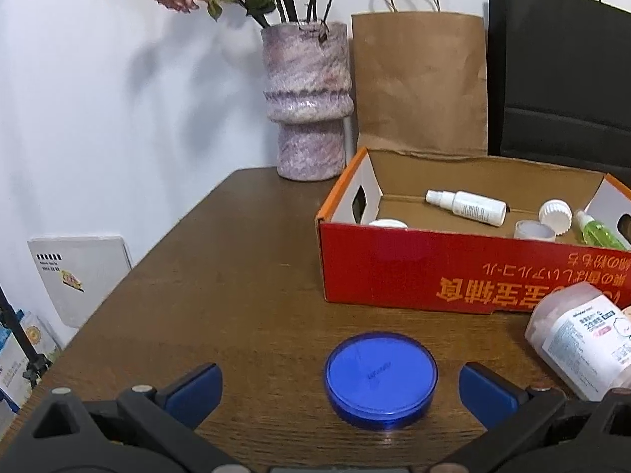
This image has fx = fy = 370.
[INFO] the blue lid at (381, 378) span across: 2.5 in
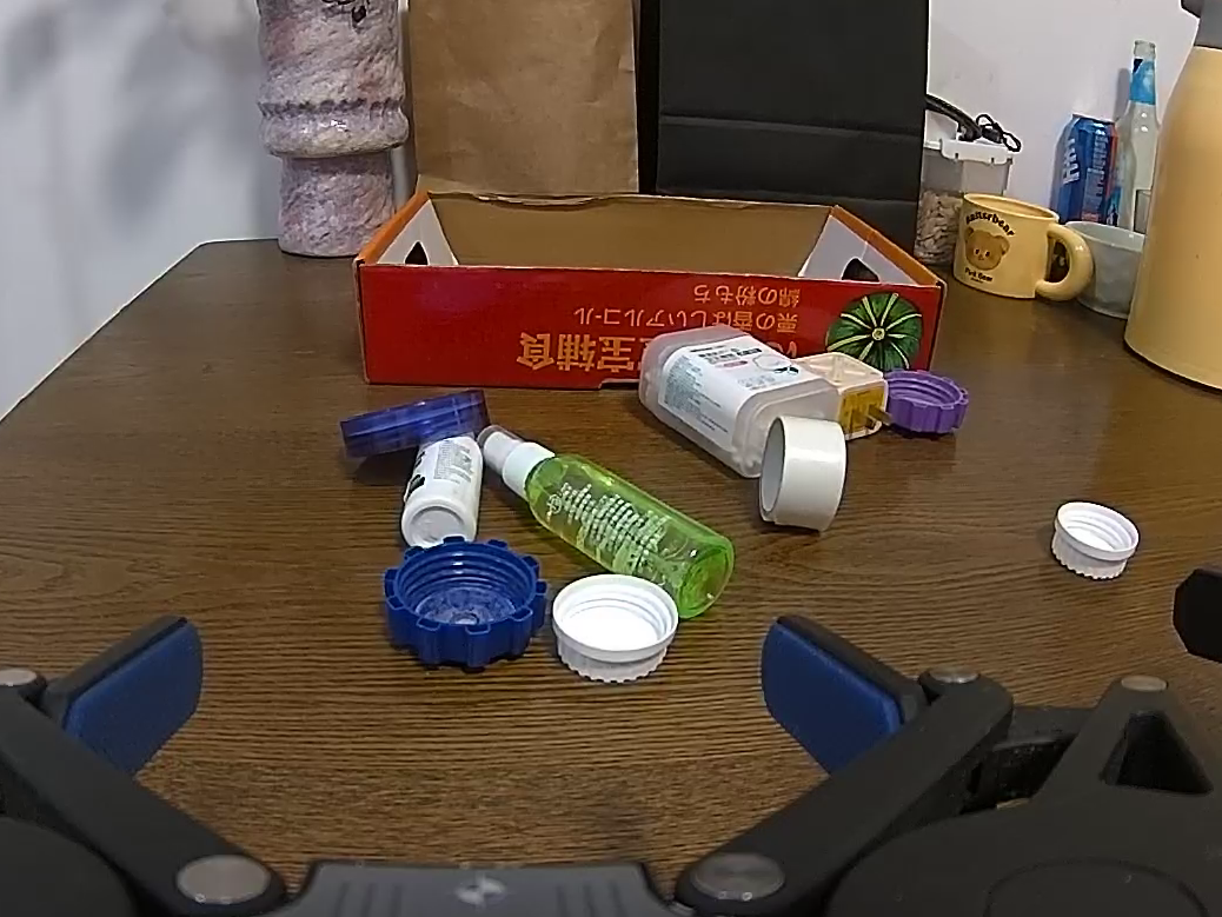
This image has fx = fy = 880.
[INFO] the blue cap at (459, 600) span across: 2.0 in
